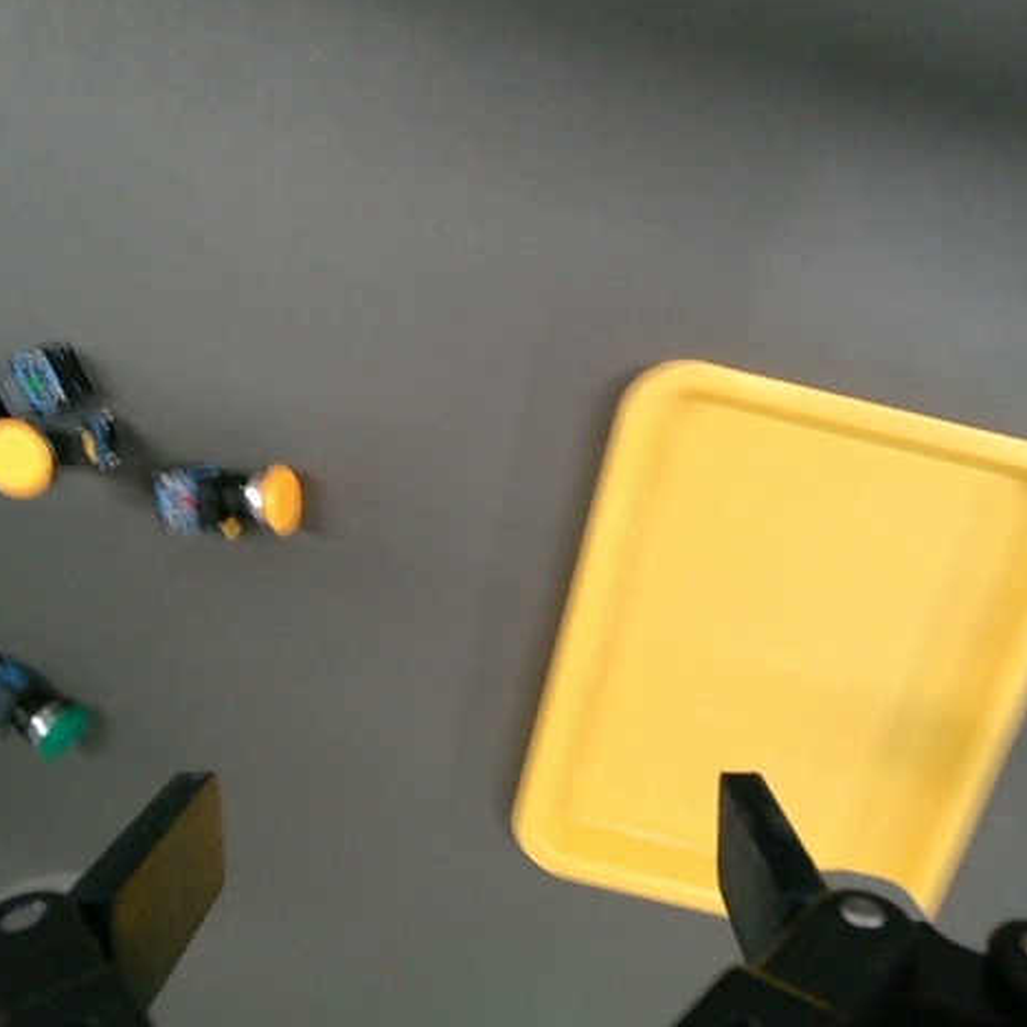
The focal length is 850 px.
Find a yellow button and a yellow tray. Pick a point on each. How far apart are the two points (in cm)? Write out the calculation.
Yellow button: pixel (12, 450), depth ≈ 45.0 cm
Yellow tray: pixel (826, 582), depth ≈ 50.5 cm
Difference in the image plane ≈ 46.0 cm
Depth difference = 50.5 - 45.0 = 5.5 cm
Straight-line distance = √(difference in the image plane² + depth difference²) = √(46.0² + 5.5²) = 46.3 cm
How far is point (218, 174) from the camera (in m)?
0.478
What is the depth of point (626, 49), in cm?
44.3
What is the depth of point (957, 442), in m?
0.453
